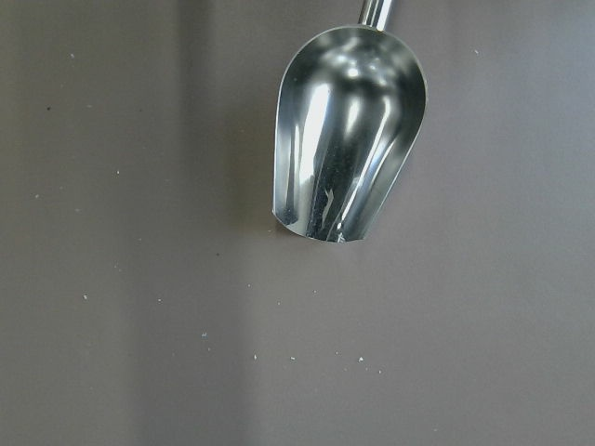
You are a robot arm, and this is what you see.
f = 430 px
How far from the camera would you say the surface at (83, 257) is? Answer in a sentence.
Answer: The camera is 328 millimetres from the surface at (83, 257).
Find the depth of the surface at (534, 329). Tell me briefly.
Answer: Roughly 326 millimetres from the viewpoint.
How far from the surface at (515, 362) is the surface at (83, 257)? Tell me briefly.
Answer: About 339 millimetres.
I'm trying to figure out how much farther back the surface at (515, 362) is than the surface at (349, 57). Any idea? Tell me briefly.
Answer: Approximately 45 millimetres.
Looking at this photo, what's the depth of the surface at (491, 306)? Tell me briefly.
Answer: Depth: 326 millimetres.
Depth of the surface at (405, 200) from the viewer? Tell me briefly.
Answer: 323 millimetres.
